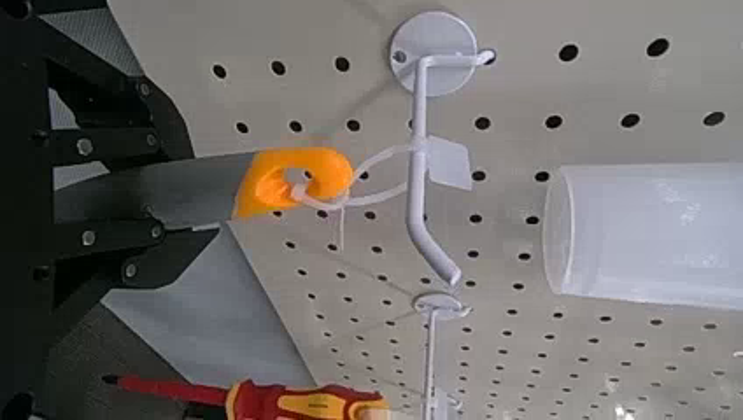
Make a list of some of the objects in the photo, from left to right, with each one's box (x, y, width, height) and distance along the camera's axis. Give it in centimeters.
white metal hook: [407, 51, 89, 236], 8.2 cm
white metal hook: [414, 292, 57, 128], 26.3 cm
translucent plastic cylinder: [543, 164, 200, 146], 7.2 cm

